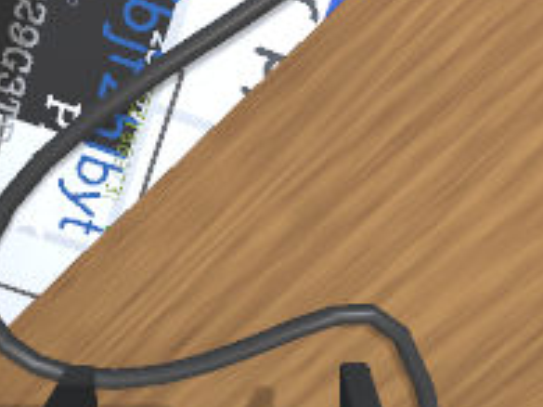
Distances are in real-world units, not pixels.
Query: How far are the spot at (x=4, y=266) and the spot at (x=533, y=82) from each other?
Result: ~163 mm
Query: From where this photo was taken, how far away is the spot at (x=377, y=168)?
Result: ~179 mm
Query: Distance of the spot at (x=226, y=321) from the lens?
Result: ~192 mm
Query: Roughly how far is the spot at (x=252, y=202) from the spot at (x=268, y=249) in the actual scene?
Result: ~16 mm
